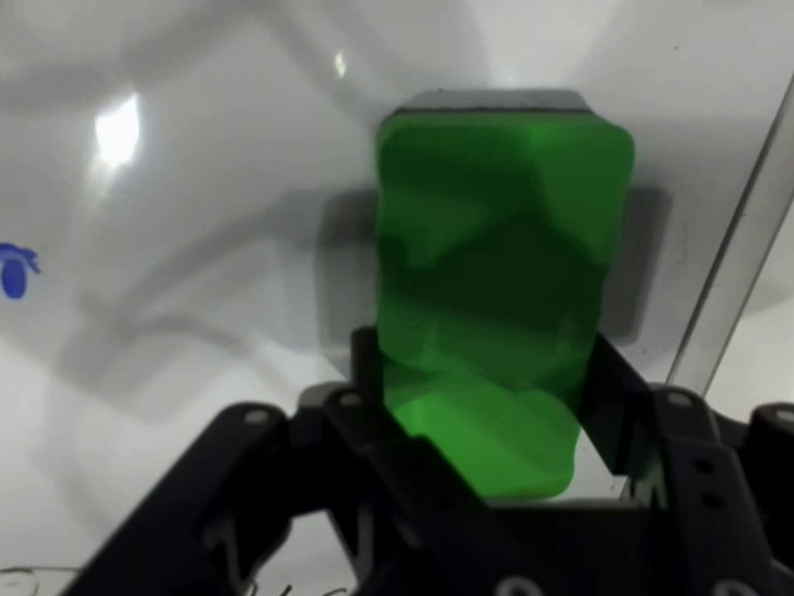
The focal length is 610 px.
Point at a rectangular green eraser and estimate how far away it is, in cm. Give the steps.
Pixel: (504, 249)
Edges: (378, 294), (602, 296)
Span in the image = √((602 − 378)² + (296 − 294)²) = 224 px
True span ≈ 5.3 cm
Distance = focal length × true span / span in the image = 610 × 5.3 / 224 = 14.4 cm
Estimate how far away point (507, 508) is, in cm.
9.5
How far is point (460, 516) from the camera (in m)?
0.084
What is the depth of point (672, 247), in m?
0.166
